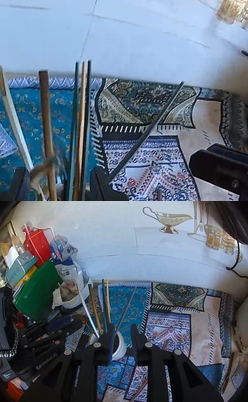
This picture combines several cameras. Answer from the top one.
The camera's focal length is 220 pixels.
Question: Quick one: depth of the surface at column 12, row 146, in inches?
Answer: It's 11.2 in away.

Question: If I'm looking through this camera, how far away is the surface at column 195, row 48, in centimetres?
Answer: I'd estimate 42.2 cm.

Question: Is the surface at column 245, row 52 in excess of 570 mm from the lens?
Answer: No

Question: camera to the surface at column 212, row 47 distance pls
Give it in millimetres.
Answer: Its depth is about 429 mm.

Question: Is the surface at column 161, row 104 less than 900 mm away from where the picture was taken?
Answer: Yes

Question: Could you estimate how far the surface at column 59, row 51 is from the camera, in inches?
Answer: Roughly 13.8 in from the viewpoint.

